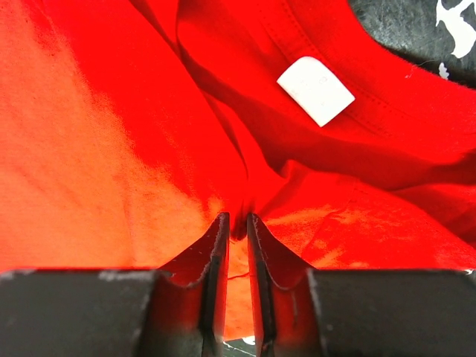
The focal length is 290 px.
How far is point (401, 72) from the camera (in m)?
0.106
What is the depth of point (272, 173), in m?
0.142
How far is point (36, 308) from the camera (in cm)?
3.2
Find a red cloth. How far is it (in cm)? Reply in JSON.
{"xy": [149, 122], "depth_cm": 14.4}
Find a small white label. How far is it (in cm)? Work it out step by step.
Location: (313, 85)
Opposite edges: (291, 65), (339, 112)
Apparent size = sqrt((339 - 291)^2 + (112 - 65)^2) = 67 px
Actual size ≈ 2.5 cm
Depth = focal length * actual size / apparent size = 290 * 2.5 / 67 = 10.8 cm
